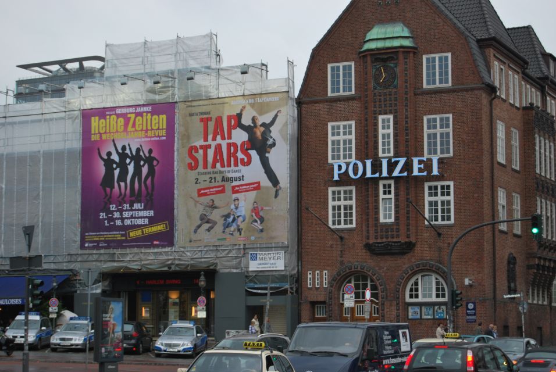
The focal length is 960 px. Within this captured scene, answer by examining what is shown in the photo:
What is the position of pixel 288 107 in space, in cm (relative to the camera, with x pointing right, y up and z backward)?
(57, 415, -5119)

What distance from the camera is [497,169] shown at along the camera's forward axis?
161ft

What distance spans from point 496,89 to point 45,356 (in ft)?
83.8

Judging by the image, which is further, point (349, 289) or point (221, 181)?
point (221, 181)

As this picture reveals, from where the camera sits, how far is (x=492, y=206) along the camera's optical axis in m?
48.1

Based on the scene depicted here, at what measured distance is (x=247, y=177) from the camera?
168ft

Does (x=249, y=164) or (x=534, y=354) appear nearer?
(x=534, y=354)

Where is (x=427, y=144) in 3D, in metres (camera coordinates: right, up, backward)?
(7.48, 2.09, -48.34)

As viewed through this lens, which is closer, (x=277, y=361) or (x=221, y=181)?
(x=277, y=361)

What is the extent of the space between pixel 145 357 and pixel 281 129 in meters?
14.4

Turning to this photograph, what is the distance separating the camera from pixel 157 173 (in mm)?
53375

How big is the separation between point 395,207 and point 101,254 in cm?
1741

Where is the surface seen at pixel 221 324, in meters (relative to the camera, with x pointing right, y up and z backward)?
(-3.00, -7.34, -50.97)

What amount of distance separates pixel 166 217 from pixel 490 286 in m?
17.8

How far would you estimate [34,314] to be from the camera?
49.9 m

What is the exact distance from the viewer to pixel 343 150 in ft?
164

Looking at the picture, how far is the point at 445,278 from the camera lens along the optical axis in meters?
46.7

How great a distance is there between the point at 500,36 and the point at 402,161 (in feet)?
34.4

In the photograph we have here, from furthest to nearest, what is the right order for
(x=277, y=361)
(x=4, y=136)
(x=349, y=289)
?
(x=4, y=136), (x=349, y=289), (x=277, y=361)

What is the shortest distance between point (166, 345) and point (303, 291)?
30.7 feet

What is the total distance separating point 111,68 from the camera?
5759cm

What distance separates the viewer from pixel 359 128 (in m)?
49.5

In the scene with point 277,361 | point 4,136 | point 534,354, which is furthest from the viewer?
point 4,136
